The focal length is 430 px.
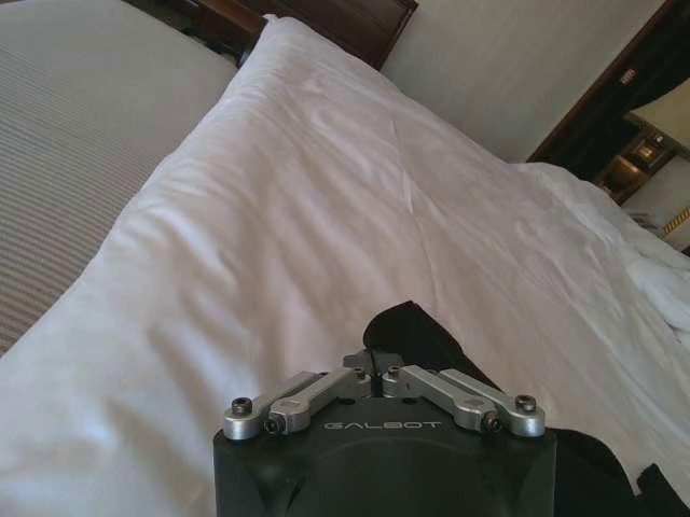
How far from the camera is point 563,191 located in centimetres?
152.4

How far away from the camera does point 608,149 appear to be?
3234mm

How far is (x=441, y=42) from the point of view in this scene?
3110 mm

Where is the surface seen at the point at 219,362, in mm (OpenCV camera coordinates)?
(-80, 62, 266)

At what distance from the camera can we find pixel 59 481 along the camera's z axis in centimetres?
18.6

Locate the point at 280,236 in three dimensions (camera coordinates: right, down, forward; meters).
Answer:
(-0.066, -0.027, 0.425)

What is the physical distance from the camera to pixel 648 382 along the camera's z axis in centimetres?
68.4

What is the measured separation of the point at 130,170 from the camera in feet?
2.137

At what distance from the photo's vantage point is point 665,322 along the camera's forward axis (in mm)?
1037

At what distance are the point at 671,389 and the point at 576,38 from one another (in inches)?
127.57

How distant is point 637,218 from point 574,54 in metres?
1.704

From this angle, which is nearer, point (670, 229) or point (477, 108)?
point (670, 229)

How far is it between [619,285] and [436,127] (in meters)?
0.632

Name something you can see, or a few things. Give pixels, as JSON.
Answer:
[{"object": "black fabric", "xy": [415, 329]}]

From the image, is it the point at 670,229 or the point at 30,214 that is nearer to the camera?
the point at 30,214

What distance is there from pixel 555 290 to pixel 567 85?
3.226 m

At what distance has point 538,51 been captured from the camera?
3143mm

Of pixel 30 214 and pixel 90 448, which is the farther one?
pixel 30 214
